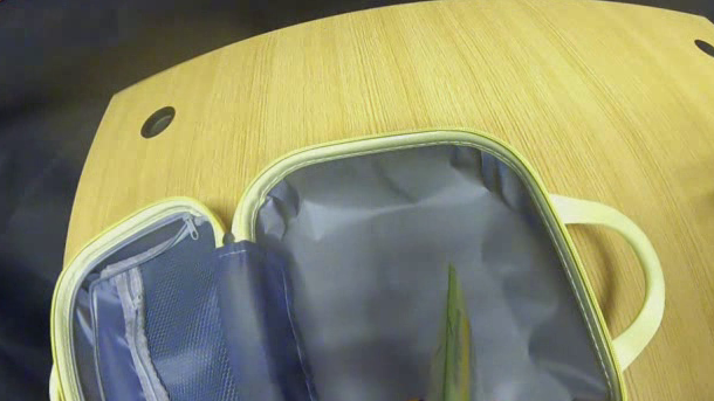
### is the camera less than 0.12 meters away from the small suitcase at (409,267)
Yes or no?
no

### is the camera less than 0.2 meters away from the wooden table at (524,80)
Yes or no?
no

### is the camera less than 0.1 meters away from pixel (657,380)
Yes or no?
no

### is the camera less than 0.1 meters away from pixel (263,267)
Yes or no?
no

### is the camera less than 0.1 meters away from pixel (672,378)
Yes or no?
no

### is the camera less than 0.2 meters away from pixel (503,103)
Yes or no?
no

